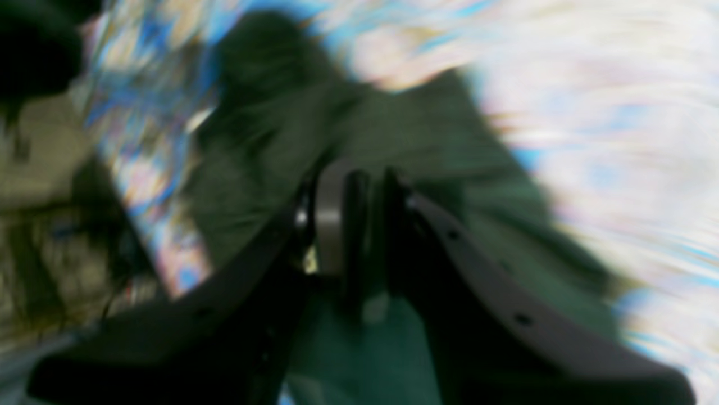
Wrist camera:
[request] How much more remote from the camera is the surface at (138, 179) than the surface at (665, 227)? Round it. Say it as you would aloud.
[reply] eight centimetres
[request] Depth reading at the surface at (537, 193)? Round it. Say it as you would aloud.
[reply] sixteen centimetres
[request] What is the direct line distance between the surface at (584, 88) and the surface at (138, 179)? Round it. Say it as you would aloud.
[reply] twenty-eight centimetres
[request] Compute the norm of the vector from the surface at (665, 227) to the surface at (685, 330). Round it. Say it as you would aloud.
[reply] five centimetres
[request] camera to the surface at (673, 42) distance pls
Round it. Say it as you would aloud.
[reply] fourteen centimetres
